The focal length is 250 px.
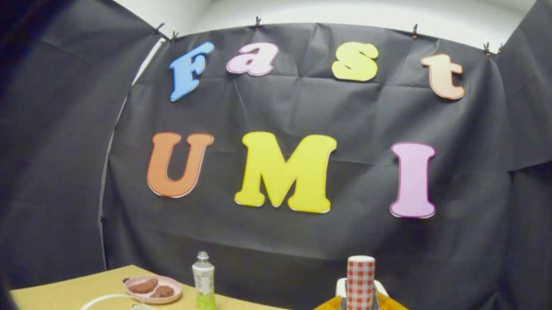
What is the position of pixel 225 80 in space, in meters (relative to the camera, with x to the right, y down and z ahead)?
(-0.249, -0.382, 1.062)

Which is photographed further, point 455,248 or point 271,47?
point 271,47

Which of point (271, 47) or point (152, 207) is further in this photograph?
point (271, 47)

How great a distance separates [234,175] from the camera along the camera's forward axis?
3.004 ft

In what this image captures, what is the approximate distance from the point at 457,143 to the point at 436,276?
574mm

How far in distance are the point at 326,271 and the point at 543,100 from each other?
3.358 ft

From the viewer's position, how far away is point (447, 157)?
2.421ft

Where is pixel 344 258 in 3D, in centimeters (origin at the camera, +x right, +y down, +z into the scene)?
(21.2, 38.8, 73.3)

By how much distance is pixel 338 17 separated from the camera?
42.43 inches

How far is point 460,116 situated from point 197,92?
1111mm

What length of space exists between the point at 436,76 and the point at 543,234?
2.717 feet

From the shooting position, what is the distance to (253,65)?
105.3 cm

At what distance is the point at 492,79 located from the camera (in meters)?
0.785

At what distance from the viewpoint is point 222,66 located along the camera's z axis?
1097mm

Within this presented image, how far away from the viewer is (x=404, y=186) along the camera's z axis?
29.85 inches

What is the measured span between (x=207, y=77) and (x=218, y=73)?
2.33 inches

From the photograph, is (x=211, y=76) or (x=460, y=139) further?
(x=211, y=76)

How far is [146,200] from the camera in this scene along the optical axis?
0.976 metres

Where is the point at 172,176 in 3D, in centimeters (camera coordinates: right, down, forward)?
(-44.1, 7.8, 97.7)

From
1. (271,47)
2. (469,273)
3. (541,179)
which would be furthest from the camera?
(271,47)

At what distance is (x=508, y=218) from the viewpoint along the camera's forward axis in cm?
59.2

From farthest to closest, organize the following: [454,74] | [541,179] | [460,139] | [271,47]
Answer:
1. [271,47]
2. [454,74]
3. [460,139]
4. [541,179]

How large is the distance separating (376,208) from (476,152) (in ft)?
1.597
